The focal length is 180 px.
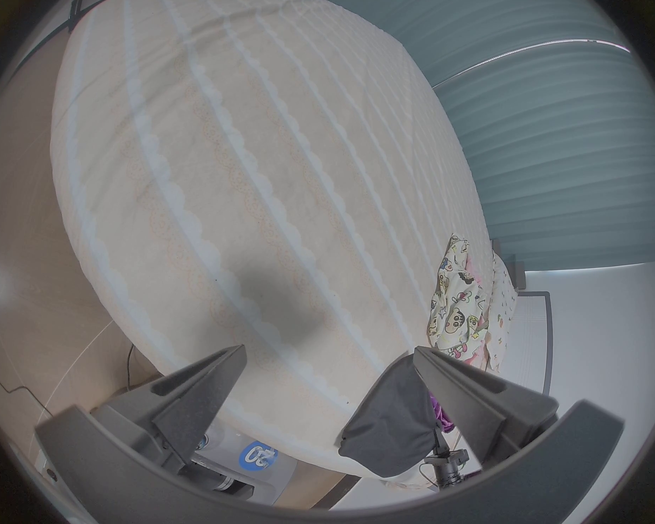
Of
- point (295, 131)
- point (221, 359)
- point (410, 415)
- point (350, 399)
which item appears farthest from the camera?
point (410, 415)

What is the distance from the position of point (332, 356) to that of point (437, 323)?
0.843ft

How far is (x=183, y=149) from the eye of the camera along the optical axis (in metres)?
0.118

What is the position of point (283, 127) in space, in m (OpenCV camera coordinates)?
(-0.050, -0.153, 0.178)

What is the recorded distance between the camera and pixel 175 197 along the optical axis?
0.383ft

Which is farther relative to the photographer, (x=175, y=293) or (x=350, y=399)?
(x=350, y=399)

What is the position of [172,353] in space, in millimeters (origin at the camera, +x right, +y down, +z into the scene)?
(-123, 73, 109)

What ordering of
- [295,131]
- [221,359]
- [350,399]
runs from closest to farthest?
1. [221,359]
2. [295,131]
3. [350,399]

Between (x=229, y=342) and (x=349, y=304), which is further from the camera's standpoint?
(x=349, y=304)

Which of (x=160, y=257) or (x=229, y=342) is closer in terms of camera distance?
(x=160, y=257)

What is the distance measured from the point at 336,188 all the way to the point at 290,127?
9.3cm

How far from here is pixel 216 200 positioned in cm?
13.7

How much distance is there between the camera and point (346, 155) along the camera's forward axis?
233mm

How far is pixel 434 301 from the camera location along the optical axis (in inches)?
13.91

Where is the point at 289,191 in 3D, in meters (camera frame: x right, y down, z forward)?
(-0.039, -0.072, 0.180)

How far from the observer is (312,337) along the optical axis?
0.184 metres

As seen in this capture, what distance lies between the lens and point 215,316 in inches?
5.20

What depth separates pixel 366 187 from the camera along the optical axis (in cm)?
25.2

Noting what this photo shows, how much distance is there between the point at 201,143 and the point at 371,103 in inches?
12.84

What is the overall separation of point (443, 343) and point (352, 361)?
0.786ft

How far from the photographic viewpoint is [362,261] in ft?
0.777

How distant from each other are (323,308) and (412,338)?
0.709ft

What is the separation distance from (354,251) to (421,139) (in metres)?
0.433
